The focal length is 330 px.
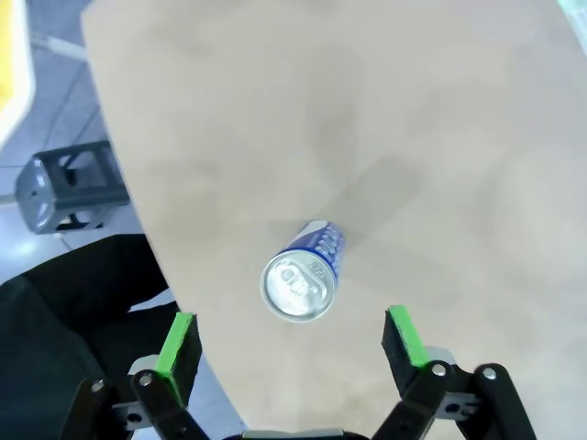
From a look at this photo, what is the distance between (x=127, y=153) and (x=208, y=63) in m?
0.15

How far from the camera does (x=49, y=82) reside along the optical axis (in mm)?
1397

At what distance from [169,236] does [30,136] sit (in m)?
1.86

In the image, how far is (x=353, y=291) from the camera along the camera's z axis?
350 millimetres

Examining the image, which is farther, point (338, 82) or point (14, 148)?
point (14, 148)

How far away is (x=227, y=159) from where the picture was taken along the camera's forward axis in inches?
13.93

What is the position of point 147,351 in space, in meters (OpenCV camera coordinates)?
(-0.295, 0.256, 0.603)

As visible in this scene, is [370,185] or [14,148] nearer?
[370,185]

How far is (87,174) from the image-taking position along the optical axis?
4.433 ft

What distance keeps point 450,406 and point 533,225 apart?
303 millimetres

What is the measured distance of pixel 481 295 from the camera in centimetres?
32.2

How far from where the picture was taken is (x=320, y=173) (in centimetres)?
33.6

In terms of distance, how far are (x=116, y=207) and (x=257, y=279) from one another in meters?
1.27

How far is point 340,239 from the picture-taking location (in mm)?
318

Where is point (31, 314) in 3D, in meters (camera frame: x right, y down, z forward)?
(-0.461, 0.158, 0.445)

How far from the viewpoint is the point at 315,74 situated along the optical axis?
0.32m

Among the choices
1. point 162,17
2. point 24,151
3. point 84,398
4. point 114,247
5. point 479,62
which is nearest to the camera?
point 84,398

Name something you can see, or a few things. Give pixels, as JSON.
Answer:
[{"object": "stool", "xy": [69, 182]}]
